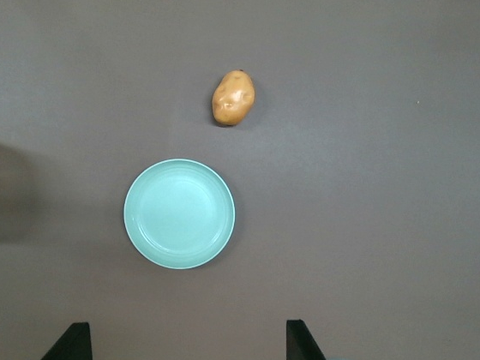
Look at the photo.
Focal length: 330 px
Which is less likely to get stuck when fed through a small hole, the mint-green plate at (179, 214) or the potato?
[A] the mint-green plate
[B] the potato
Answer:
B
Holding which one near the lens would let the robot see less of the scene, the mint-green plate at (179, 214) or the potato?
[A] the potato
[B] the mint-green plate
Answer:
B
